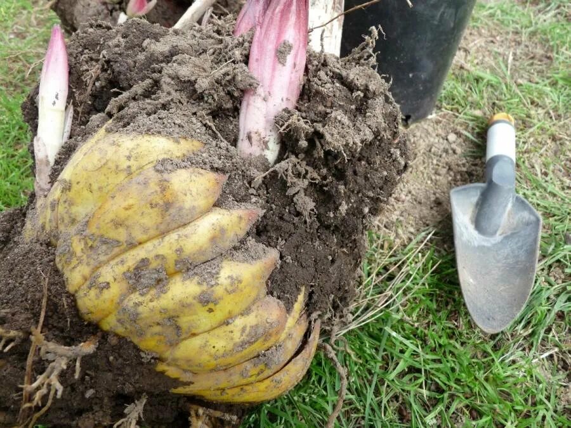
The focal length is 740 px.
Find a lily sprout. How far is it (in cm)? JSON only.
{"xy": [51, 110], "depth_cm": 67.4}
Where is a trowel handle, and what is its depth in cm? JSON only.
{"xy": [497, 176], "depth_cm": 85.1}
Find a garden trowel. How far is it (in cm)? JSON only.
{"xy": [495, 234], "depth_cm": 86.0}
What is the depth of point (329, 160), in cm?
65.0
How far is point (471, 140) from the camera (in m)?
0.953
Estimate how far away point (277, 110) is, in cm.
64.8
